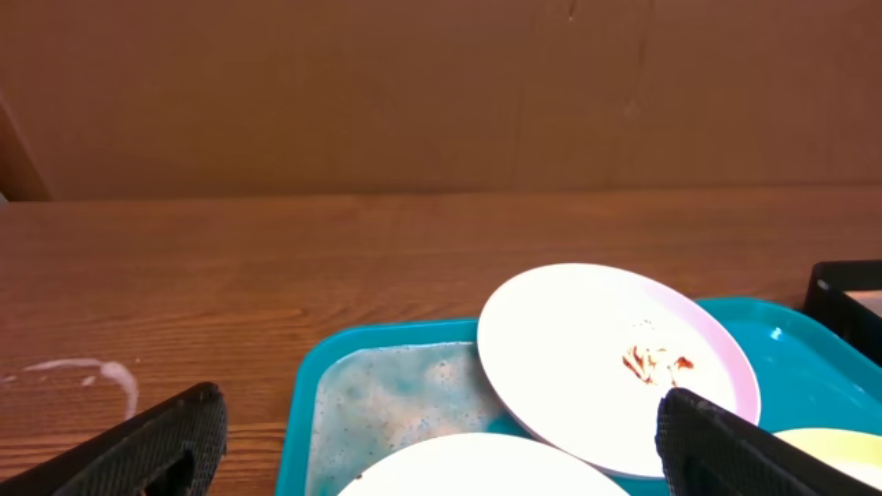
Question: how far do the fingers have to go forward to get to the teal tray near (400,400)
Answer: 15.5cm or so.

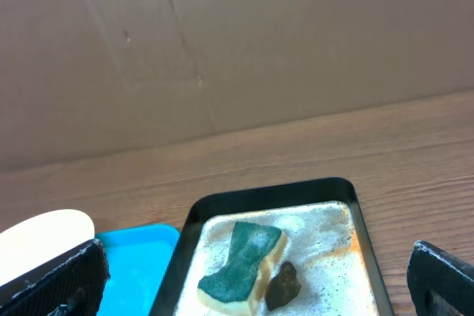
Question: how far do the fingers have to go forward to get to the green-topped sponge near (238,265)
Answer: 14.0cm or so.

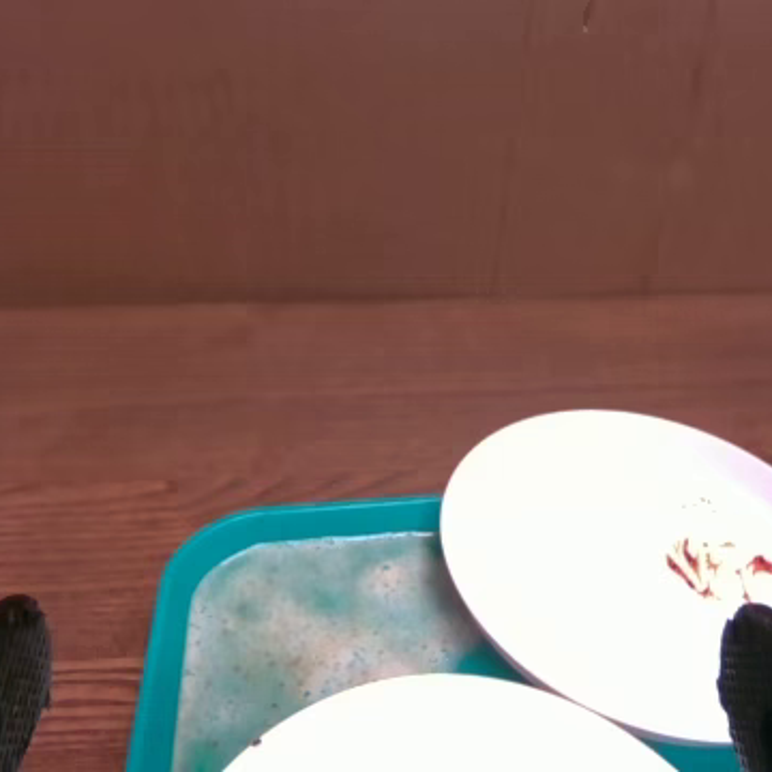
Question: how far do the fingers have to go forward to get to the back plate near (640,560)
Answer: 19.3cm or so.

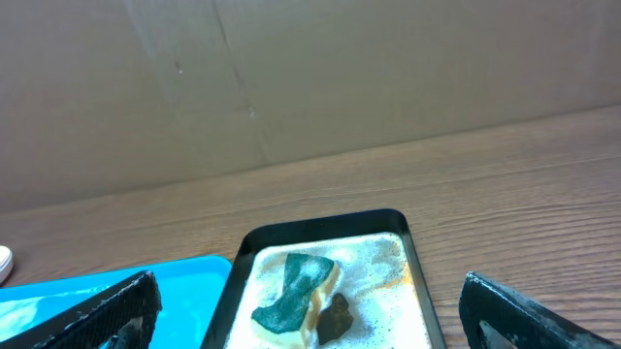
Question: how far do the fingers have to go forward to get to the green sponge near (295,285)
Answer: 15.2cm or so.

